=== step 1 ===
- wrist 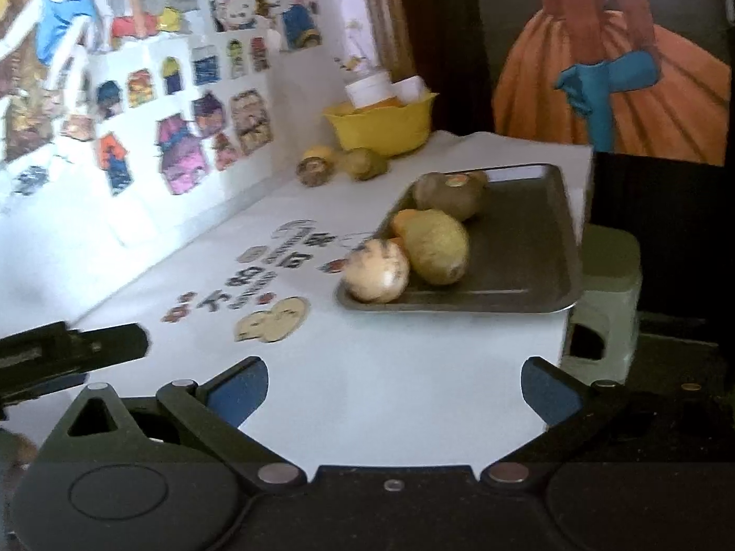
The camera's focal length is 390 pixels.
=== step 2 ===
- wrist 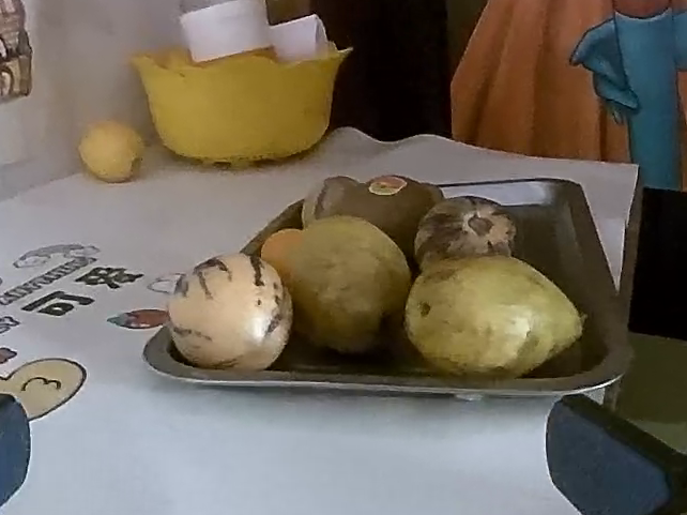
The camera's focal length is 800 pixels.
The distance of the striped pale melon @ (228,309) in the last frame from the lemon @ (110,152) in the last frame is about 40.8 centimeters.
